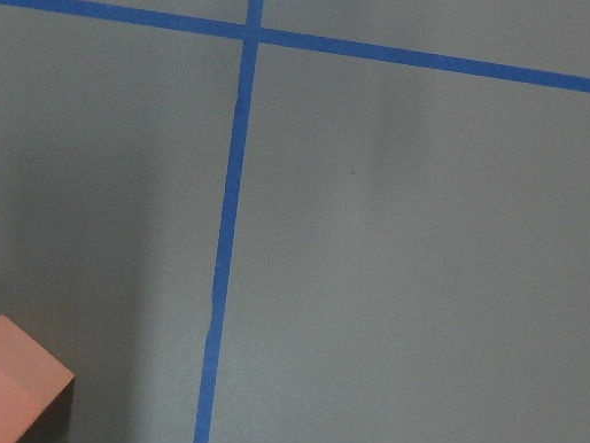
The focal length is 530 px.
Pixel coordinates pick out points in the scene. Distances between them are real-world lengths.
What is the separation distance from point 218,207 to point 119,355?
0.394 feet

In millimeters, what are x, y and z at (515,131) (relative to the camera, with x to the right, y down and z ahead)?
(157, -64, 380)

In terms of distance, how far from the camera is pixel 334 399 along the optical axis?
0.371 metres

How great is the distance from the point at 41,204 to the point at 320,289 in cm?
19.5

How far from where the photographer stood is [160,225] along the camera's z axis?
1.163 ft

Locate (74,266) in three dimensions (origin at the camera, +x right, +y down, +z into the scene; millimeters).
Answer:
(-147, 30, 349)

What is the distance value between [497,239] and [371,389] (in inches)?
5.49

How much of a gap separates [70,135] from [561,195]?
34.4cm

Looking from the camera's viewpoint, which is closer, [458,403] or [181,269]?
[181,269]

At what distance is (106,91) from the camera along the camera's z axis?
34.9 cm

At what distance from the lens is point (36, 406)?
0.944ft

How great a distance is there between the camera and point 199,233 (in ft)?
1.173

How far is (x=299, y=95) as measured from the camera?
363 mm

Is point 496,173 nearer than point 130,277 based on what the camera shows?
No

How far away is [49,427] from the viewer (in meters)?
0.350

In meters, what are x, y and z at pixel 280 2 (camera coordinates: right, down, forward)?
(-0.010, -0.148, 0.360)

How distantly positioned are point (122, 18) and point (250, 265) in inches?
7.29

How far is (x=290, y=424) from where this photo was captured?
0.368m

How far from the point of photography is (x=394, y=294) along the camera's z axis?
14.70 inches

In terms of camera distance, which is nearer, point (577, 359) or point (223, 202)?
point (223, 202)

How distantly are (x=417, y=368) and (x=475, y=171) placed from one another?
0.478 ft
